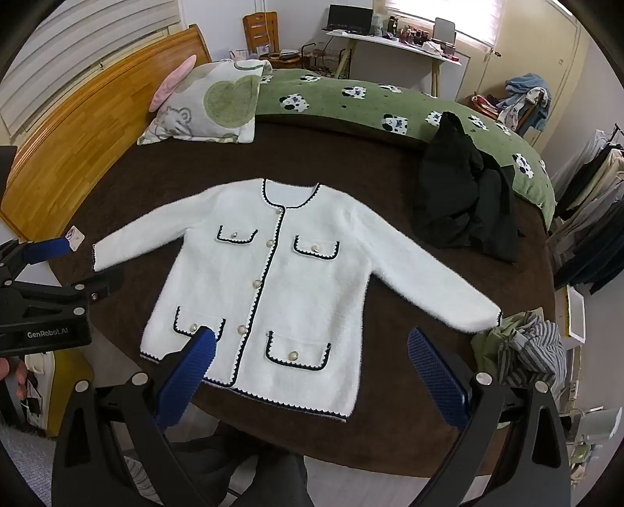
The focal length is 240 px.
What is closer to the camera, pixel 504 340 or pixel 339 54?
pixel 504 340

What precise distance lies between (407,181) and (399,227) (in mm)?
206

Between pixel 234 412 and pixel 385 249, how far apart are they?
20.07 inches

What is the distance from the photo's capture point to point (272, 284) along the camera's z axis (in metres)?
0.529

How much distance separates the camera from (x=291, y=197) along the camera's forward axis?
0.668m

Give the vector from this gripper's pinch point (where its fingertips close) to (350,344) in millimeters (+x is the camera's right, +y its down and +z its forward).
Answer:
(77, 137, 328)

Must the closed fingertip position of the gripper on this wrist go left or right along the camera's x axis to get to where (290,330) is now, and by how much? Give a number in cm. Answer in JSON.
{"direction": "left", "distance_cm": 4.3}

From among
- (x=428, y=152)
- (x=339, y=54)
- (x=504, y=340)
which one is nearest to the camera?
(x=504, y=340)

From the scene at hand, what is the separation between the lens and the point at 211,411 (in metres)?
0.387

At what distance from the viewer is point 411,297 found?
0.512 m

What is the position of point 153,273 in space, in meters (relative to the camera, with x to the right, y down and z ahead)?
(-0.424, 0.041, 0.542)

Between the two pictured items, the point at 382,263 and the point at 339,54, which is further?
the point at 339,54

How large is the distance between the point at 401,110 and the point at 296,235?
635 mm

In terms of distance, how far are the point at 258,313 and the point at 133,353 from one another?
1.126 ft

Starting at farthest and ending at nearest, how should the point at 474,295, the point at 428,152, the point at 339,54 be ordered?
the point at 339,54 > the point at 428,152 > the point at 474,295

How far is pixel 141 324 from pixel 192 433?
23.01 inches

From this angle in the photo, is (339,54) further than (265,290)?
Yes

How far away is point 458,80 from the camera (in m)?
1.341

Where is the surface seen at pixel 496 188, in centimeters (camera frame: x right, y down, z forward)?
(57.4, -21.7, 55.2)

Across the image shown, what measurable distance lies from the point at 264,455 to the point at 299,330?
0.465 meters

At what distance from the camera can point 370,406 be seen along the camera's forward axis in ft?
1.319

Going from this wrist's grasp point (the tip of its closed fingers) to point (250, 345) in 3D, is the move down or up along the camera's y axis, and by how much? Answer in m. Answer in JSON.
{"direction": "down", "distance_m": 0.142}

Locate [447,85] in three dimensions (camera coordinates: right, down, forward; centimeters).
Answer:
(121.4, -154.1, 144.8)

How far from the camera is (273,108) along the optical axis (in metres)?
0.807

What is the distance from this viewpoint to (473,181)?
567 millimetres

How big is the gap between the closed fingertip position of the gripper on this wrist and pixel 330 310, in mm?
379

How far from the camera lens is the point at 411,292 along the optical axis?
20.31 inches
